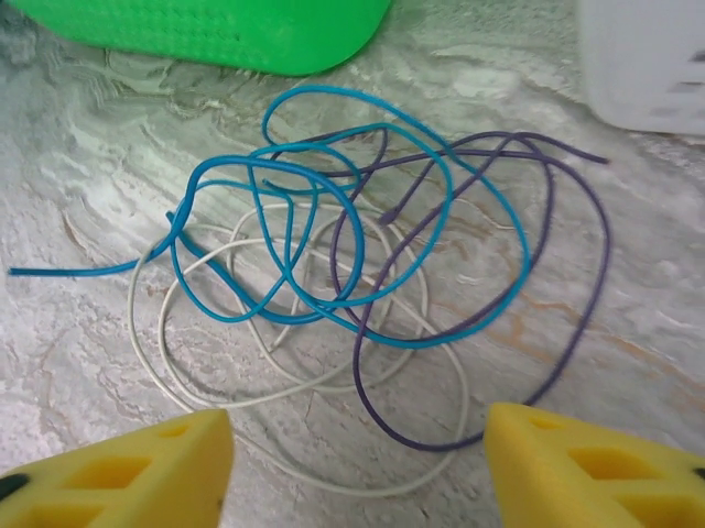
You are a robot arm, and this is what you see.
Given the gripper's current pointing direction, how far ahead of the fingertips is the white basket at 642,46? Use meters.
Roughly 0.047 meters.
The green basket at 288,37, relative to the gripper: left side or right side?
Left.
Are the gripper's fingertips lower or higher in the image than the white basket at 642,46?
Lower.
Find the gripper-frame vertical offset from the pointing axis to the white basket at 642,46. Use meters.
Up 0.076 meters.
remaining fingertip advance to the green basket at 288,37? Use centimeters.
Roughly 10.7 centimeters.
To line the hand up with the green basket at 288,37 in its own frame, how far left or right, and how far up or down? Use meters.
Left 0.025 meters, then up 0.080 meters.
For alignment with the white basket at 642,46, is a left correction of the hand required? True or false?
False.
